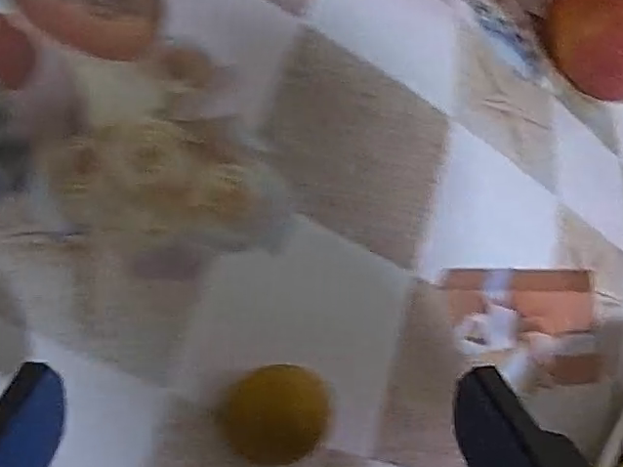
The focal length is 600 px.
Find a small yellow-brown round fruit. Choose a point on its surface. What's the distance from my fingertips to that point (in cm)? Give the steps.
Where the fingertips would meet: at (254, 361), depth: about 13.1 cm
Small yellow-brown round fruit: at (274, 415), depth: about 13.6 cm
Forward = object depth - fingertip depth = 13.6 - 13.1 = 0.5 cm
Right of the fingertips: about 0.5 cm
Down from the fingertips: about 1.5 cm
Distance = sqrt(forward^2 + right^2 + down^2) = sqrt(0.5^2 + 0.5^2 + 1.5^2) = 1.7 cm
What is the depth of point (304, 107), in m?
0.186
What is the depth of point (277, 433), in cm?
13.5
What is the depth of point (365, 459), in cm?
16.5
